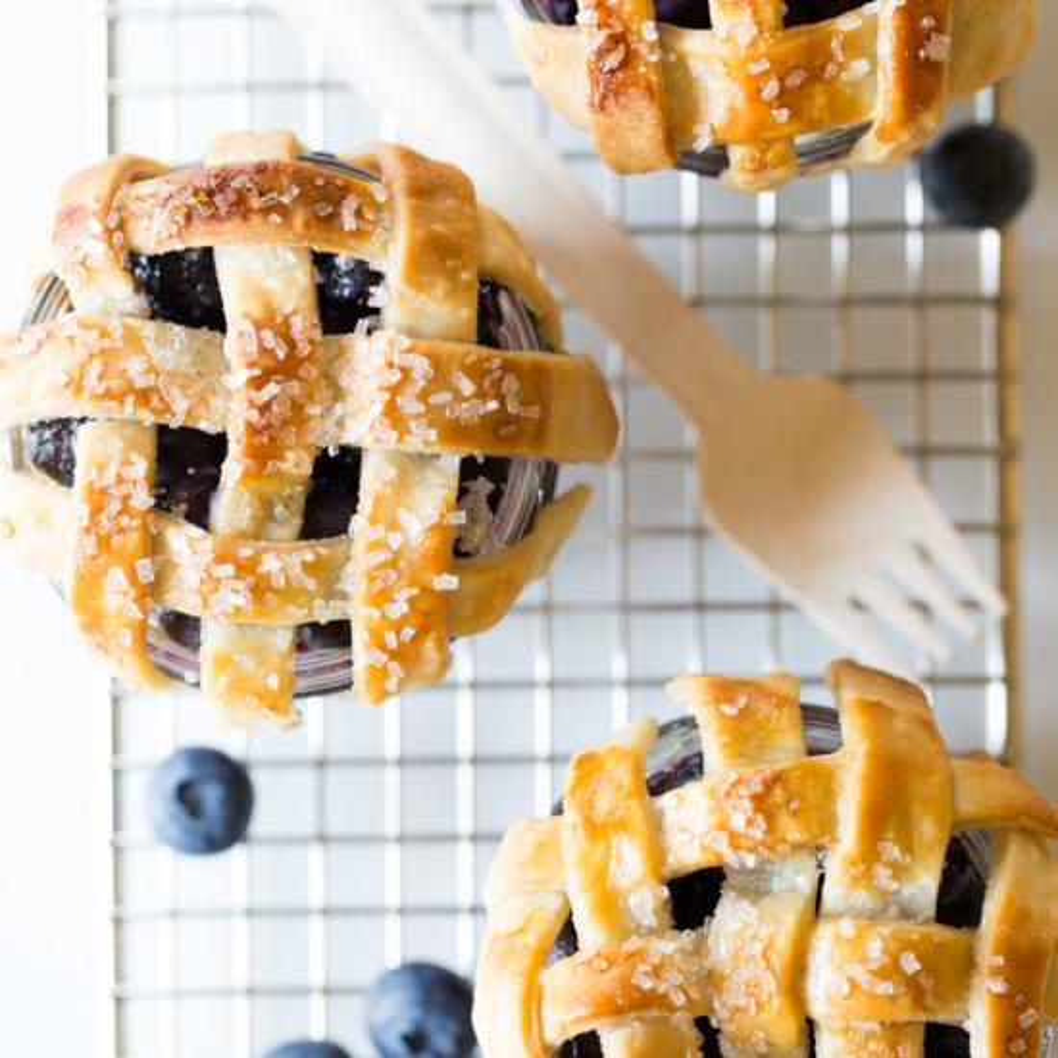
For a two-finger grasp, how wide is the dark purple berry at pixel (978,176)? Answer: That'd be about 0.016 m.
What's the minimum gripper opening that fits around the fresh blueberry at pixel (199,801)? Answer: Maybe 0.015 m.
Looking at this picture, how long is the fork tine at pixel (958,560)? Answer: Somewhere around 0.020 m.
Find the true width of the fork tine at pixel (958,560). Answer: It measures about 0.004 m.
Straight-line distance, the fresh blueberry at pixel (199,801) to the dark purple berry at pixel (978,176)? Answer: Straight line: 0.139 m.
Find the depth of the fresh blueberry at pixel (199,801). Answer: 0.320 m or so.
